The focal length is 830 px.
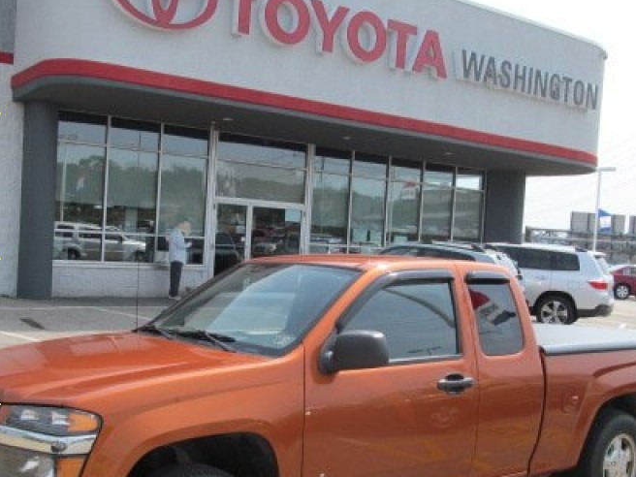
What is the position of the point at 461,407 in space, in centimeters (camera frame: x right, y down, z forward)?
(80, 93, 455)

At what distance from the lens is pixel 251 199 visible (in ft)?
65.5

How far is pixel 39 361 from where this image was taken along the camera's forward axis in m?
4.00

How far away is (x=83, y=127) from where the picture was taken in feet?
57.0

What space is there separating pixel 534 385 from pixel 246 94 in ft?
40.1

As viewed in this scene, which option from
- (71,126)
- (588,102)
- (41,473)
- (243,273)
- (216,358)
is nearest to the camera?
(41,473)

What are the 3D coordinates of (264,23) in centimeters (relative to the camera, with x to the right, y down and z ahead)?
(-106, -420, 1651)

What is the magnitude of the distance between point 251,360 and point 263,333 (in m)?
0.36

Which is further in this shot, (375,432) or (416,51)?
(416,51)

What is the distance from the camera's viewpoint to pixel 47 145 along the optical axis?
636 inches

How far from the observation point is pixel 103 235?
1764cm

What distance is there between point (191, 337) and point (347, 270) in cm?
94

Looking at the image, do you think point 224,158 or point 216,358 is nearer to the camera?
point 216,358

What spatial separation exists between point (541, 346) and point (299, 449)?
2025mm

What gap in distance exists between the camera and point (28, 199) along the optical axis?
635 inches

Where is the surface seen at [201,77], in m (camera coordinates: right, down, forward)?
(-2.20, -3.02, 15.70)

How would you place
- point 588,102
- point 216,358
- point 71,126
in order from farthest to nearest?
point 588,102, point 71,126, point 216,358

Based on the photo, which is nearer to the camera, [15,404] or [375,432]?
[15,404]

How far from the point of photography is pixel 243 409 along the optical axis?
146 inches

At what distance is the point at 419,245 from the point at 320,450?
45.7 feet

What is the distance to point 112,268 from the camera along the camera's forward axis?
17.7 meters

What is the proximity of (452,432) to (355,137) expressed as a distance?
615 inches

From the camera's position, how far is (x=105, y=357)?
4054 millimetres
